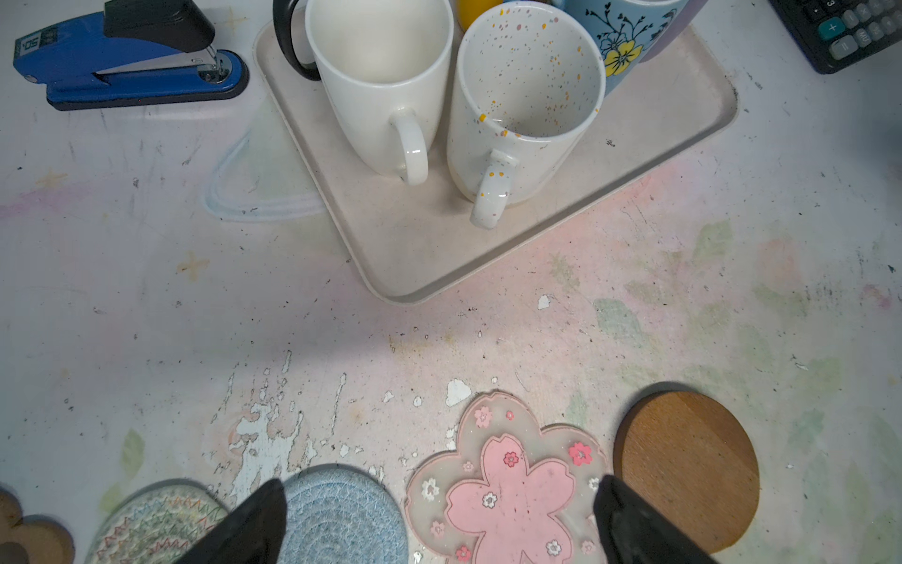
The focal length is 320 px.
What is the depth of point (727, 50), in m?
0.33
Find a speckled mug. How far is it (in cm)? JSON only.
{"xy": [527, 97], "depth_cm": 23.6}
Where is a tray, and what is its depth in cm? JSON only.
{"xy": [439, 254], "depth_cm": 26.6}
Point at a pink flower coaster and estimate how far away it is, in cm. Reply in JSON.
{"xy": [508, 488], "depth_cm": 24.2}
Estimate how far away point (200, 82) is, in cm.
26.8
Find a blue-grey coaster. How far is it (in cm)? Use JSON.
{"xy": [342, 517], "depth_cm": 22.8}
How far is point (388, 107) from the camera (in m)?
0.18
